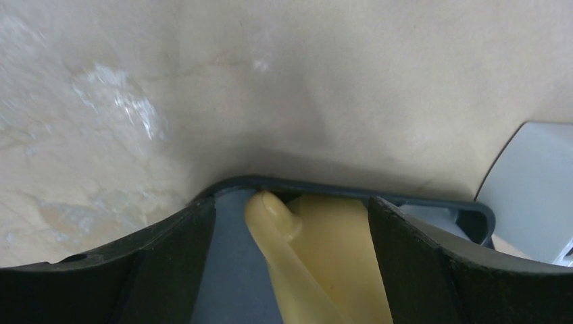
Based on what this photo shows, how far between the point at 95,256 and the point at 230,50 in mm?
103

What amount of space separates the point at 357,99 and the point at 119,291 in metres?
0.144

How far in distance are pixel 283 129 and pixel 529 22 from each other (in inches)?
6.20

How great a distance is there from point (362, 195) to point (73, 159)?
16.2 centimetres

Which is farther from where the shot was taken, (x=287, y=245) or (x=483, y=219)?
(x=483, y=219)

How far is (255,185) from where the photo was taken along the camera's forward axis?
16.1cm

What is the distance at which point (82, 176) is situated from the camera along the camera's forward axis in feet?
0.498

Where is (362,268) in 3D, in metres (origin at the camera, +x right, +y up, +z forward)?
(0.036, -0.052, 0.148)

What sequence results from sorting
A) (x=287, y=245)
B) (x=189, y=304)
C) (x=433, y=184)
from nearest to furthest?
1. (x=189, y=304)
2. (x=287, y=245)
3. (x=433, y=184)

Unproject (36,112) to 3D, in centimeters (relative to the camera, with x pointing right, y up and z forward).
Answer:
(-11.6, 2.4, 13.1)

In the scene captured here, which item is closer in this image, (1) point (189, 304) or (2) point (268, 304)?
(1) point (189, 304)

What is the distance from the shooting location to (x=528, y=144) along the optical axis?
0.210 metres

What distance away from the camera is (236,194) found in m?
0.181

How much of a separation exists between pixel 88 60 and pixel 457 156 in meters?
0.231

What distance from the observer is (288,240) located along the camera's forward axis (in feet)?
0.514

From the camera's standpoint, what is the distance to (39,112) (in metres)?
0.131

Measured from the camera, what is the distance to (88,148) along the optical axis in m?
0.145

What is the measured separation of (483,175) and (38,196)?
0.974 feet

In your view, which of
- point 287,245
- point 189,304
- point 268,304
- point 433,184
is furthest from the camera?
point 268,304

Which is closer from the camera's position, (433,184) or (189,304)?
(189,304)

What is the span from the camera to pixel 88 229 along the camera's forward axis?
0.555ft

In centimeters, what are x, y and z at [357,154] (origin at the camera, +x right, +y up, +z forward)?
(4.2, 0.8, 18.9)

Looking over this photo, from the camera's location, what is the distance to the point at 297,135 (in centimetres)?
17.1
